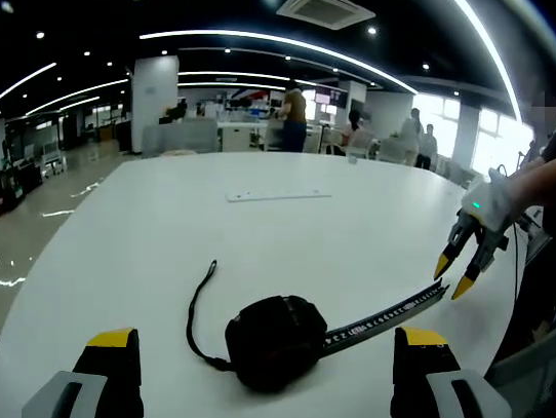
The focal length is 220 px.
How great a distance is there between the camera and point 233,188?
0.604 meters

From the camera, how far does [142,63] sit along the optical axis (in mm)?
3847

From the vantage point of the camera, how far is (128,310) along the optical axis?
20.4 cm

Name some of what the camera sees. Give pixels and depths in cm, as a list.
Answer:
- case [275,340]: 13.4 cm

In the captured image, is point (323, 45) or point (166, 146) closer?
point (166, 146)

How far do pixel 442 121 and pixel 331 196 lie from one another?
5.584m

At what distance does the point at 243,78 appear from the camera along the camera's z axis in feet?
18.269

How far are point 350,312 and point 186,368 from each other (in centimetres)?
20.7

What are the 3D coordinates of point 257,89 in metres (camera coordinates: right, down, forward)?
(-0.581, -3.522, 5.732)

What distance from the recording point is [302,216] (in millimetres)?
487

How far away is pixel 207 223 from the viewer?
41.7 centimetres

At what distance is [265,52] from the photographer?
4.328 meters

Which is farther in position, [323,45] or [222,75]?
[222,75]

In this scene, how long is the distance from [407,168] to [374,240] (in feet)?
4.276

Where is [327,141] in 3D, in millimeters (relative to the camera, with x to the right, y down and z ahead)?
(873, -1207, 3663)

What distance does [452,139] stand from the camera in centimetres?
373.7

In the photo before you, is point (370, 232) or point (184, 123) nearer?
point (370, 232)

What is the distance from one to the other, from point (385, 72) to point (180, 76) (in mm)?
5500
